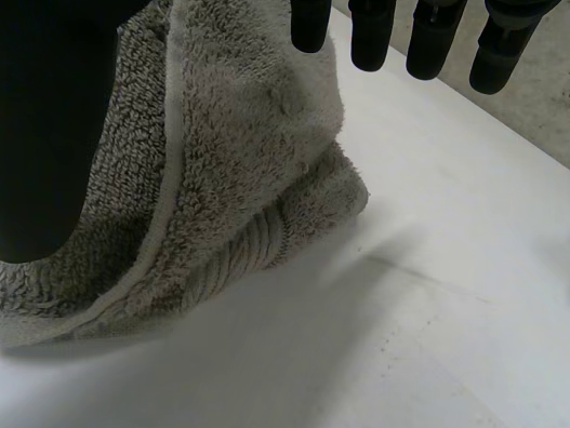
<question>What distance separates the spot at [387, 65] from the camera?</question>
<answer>Looks like 0.578 m.</answer>
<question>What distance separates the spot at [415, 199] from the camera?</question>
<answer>Looks like 0.297 m.</answer>
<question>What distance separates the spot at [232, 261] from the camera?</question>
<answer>Looks like 0.164 m.</answer>
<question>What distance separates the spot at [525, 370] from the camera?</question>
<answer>Looks like 0.205 m.</answer>
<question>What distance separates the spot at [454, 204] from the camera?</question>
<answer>Looks like 0.318 m.</answer>
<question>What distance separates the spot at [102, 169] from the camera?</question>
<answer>Looks like 0.136 m.</answer>
